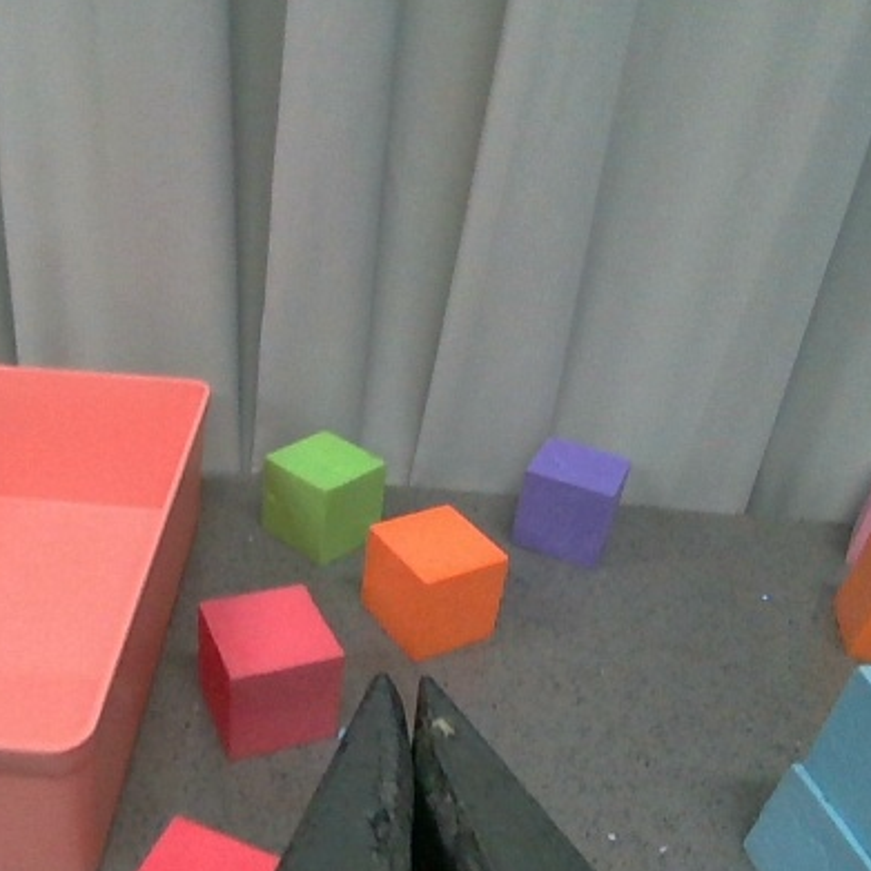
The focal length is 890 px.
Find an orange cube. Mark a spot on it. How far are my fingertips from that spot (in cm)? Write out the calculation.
Where the fingertips would meet: at (398, 698), depth: about 10.2 cm
Orange cube: at (435, 573), depth: about 50.2 cm
Forward = object depth - fingertip depth = 50.2 - 10.2 = 40.0 cm
Right of the fingertips: about 6.2 cm
Down from the fingertips: about 0.2 cm
Total distance = sqrt(forward^2 + right^2 + down^2) = sqrt(40.0^2 + 6.2^2 + 0.2^2) = 40.5 cm
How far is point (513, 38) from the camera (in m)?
0.518
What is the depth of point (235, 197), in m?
0.605
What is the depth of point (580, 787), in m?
0.455
